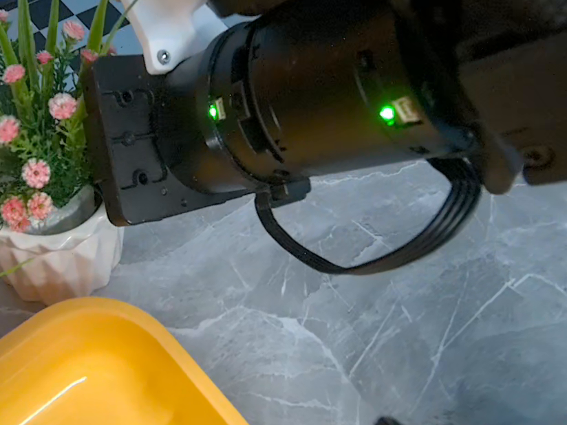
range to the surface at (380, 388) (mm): 334
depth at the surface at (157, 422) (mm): 265
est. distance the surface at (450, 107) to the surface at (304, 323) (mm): 235
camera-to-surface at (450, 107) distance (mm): 124
